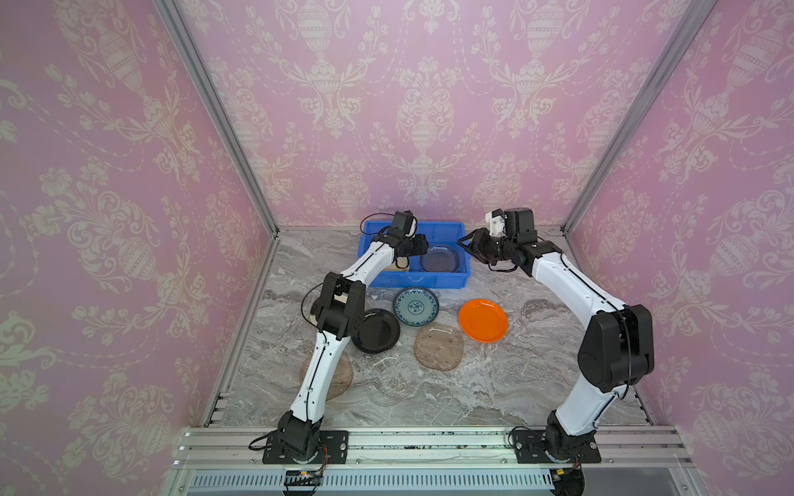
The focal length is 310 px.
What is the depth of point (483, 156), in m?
1.021
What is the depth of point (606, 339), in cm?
47.1
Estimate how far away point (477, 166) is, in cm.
105.3
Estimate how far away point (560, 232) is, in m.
1.249
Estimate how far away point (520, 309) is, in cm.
100.4
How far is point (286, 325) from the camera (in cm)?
97.2
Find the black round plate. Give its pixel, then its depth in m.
(371, 334), 0.946 m
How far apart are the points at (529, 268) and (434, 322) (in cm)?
39.7
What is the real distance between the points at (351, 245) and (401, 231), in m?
0.365
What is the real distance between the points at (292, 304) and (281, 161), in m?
0.486
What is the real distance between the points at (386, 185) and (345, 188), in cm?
15.2
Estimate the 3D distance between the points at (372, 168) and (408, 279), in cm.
40.3
